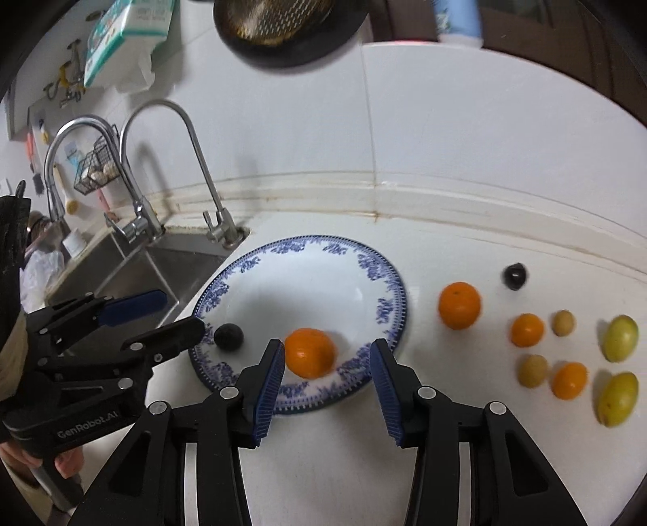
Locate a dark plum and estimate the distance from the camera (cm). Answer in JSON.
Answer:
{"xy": [515, 276], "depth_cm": 20.2}

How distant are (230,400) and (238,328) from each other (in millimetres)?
152

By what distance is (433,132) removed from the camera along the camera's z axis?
251mm

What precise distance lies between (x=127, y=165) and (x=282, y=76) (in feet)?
1.262

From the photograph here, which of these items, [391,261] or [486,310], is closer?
[486,310]

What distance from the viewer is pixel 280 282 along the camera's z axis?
0.891 feet

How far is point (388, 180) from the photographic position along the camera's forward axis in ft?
1.060

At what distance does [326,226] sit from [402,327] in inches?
7.98

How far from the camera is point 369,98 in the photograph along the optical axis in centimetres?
24.9

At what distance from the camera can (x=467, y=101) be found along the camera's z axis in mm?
204

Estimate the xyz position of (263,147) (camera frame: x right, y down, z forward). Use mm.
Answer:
(-102, -210, 352)

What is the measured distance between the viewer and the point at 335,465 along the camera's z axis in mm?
134

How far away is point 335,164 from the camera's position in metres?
0.334

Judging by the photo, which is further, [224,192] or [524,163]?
[224,192]

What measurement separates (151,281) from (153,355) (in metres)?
0.353

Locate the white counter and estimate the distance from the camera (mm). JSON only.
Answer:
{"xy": [464, 250], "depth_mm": 271}

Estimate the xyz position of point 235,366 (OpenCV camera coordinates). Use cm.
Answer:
(-7.9, 7.6, 19.6)

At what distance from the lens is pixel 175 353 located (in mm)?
109

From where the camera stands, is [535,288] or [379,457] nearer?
[379,457]
